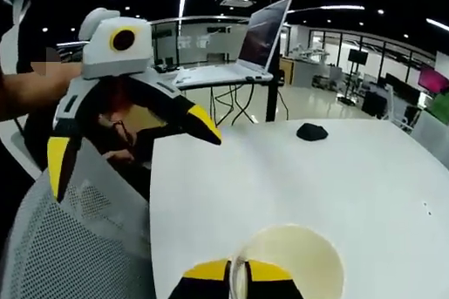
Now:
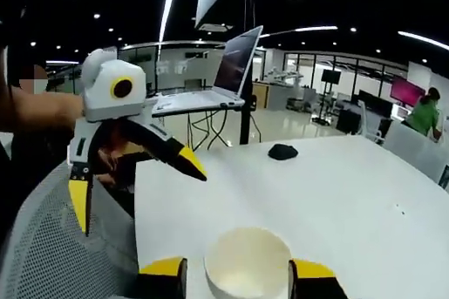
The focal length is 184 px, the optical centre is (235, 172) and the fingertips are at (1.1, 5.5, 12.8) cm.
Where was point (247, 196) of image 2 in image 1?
[273, 179]
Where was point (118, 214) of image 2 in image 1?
[129, 196]
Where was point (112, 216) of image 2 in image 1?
[124, 200]
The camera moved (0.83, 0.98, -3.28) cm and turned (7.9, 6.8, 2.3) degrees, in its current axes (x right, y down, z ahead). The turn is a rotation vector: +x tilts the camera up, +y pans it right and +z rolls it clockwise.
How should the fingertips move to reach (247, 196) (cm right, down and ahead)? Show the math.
Match in image 1: (273, 179)
Lens distortion: small
With the camera's turn undone = (273, 179) rotated by (-7.9, -6.8, -2.3) degrees = (252, 203)
Disparity in y = 203 − 196 = 7 px, too small to triangulate
Estimated depth ≈ 39.2 cm
Right of the camera ≈ 2.4 cm
Down from the camera ≈ 5.2 cm
From the fingertips = (right, down, depth) − fingertips = (2.4, 5.2, 39.2) − (1.1, 5.5, 12.8) = (1.3, -0.3, 26.4) cm
Between the fingers? no
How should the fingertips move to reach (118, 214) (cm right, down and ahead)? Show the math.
Match in image 1: (129, 196)
Lens distortion: too large to triangulate
Estimated depth ≈ 27.7 cm
Right of the camera ≈ -21.2 cm
Down from the camera ≈ 7.7 cm
From the fingertips = (right, down, depth) − fingertips = (-21.2, 7.7, 27.7) − (1.1, 5.5, 12.8) = (-22.3, 2.2, 14.9) cm
Between the fingers? no
